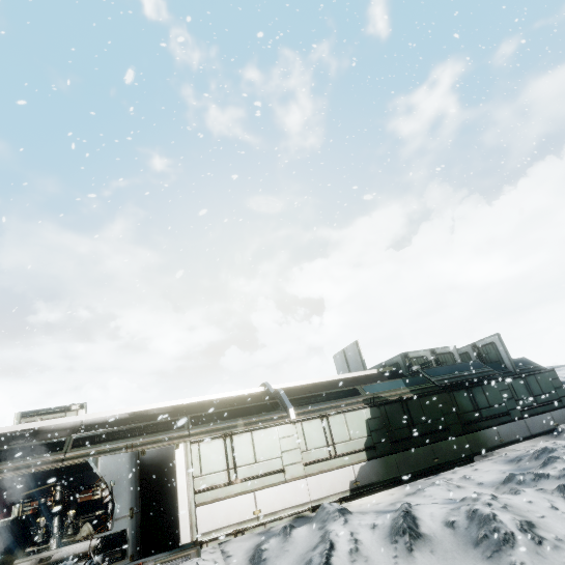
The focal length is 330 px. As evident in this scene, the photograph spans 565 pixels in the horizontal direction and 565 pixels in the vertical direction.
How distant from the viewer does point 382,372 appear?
55.6 feet

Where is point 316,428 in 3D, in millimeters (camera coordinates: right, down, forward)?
(1254, 5427, 11814)

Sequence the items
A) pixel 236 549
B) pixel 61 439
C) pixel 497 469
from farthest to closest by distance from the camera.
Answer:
pixel 497 469 > pixel 61 439 > pixel 236 549

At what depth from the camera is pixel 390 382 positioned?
1484cm

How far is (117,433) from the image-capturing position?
14.5 meters

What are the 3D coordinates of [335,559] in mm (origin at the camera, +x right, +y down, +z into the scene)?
(1129, 5941, 6794)

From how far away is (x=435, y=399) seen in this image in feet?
45.4

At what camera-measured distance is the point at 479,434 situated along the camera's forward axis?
537 inches

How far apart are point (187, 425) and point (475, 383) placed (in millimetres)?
12903

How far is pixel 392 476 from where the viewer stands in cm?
1177

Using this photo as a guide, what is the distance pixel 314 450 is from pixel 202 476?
12.7 ft

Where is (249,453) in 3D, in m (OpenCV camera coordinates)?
(-1.09, 5.79, 10.78)

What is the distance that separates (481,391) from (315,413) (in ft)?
26.4

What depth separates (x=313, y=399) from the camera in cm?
1788

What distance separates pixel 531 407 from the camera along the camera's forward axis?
49.6 ft

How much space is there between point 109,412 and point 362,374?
458 inches

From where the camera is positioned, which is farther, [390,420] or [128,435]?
[128,435]

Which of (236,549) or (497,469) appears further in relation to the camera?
(497,469)

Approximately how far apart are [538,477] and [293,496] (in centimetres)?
723

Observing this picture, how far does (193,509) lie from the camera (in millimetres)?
9743

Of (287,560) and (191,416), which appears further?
(191,416)

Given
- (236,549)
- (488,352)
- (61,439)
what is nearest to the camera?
(236,549)

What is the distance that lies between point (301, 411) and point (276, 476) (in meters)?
2.50
